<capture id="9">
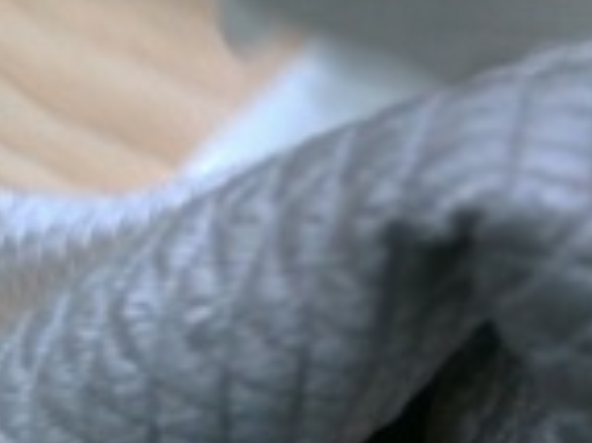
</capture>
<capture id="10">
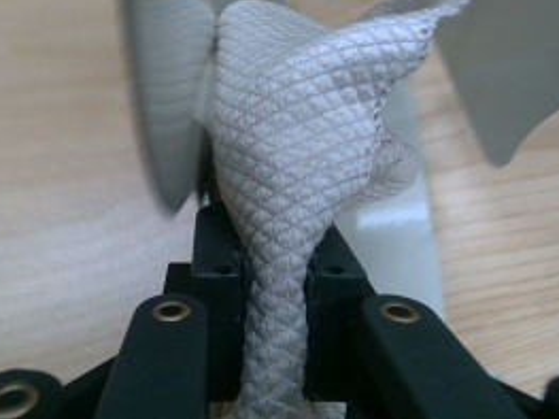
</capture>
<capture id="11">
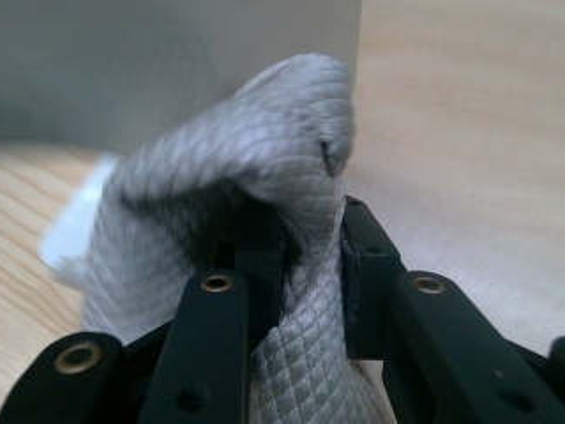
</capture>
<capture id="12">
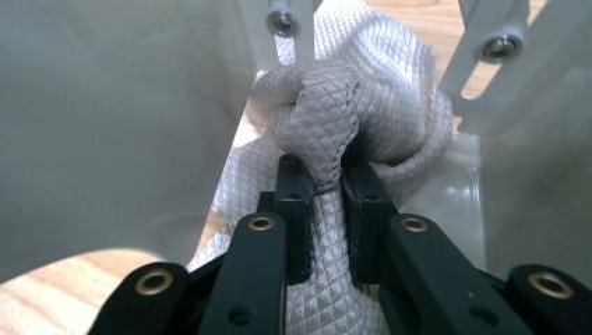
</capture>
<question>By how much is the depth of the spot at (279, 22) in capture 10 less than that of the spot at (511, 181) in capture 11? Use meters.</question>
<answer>0.035 m.</answer>
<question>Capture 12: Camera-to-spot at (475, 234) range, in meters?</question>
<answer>0.106 m.</answer>
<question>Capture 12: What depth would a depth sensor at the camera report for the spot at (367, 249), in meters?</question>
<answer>0.076 m.</answer>
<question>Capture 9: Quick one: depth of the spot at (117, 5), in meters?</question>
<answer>0.219 m.</answer>
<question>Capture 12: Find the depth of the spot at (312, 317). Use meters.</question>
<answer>0.074 m.</answer>
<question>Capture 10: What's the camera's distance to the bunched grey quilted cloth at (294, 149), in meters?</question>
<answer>0.091 m.</answer>
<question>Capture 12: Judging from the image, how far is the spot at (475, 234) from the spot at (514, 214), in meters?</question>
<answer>0.017 m.</answer>
